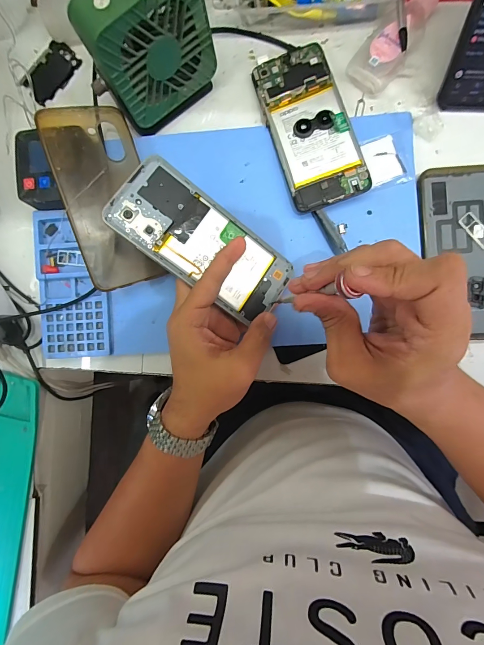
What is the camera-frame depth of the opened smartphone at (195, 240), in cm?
28.6
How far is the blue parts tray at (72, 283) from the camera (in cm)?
33.2
